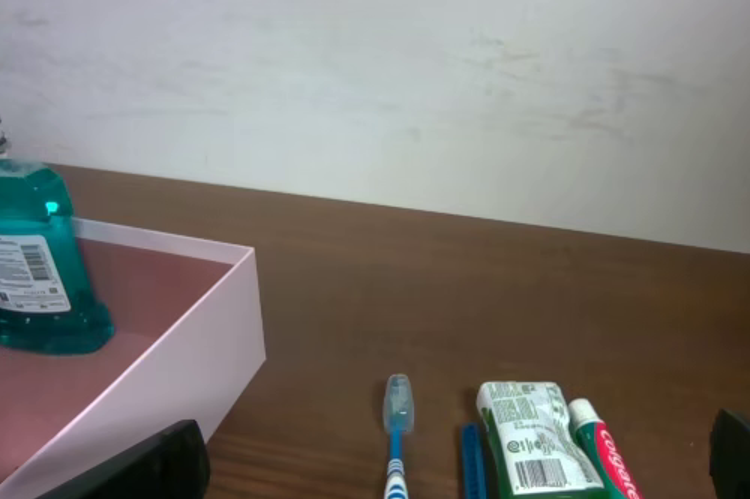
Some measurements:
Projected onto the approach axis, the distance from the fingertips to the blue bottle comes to 0.20 m.
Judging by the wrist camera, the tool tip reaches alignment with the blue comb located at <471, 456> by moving down.
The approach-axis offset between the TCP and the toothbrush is 0.17 m.
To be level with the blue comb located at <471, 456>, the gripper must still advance 0.14 m.
